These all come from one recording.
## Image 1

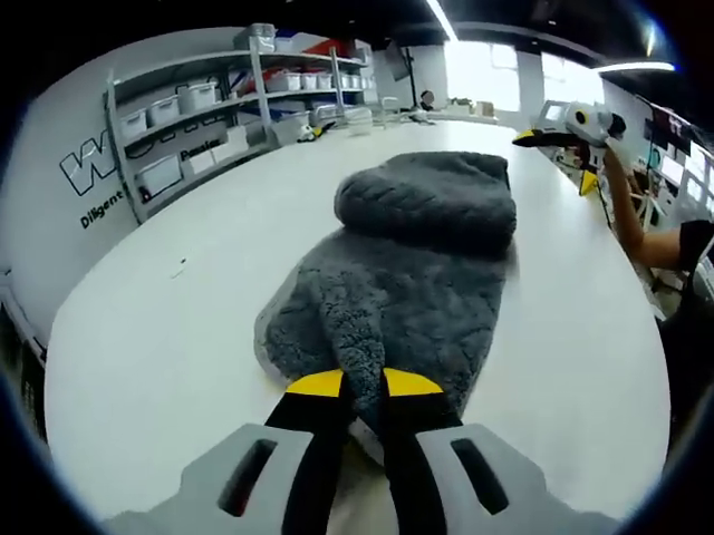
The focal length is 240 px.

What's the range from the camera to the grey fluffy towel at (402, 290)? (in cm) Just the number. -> 16.7
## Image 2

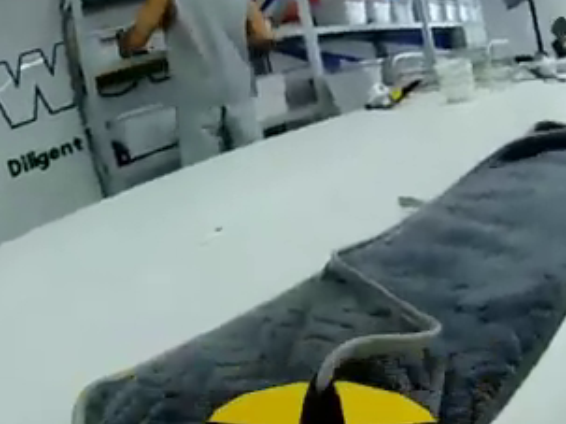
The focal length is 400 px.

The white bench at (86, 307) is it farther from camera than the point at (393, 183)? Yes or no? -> no
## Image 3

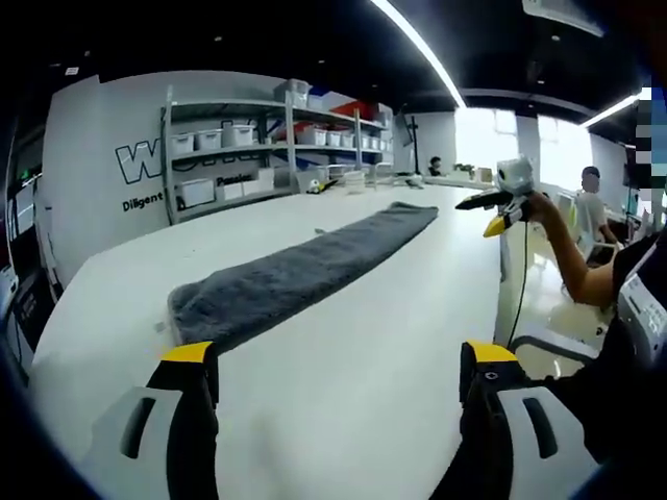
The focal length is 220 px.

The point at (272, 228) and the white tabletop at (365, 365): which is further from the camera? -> point at (272, 228)
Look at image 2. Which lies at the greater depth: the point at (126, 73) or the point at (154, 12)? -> point at (126, 73)
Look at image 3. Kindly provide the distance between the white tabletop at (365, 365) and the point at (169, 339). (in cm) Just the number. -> 21.8
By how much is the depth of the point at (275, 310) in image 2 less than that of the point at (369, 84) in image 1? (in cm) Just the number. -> 351.6
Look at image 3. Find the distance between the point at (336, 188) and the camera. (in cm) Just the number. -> 172.9
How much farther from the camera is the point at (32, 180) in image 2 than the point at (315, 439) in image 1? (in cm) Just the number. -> 211.7
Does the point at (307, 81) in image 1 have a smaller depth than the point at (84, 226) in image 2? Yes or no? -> no
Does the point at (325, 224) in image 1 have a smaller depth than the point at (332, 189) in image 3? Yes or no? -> yes
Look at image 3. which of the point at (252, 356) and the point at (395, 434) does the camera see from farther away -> point at (252, 356)
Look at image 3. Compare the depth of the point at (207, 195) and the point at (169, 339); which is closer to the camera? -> point at (169, 339)
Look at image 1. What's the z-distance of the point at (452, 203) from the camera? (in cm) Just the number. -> 19.5
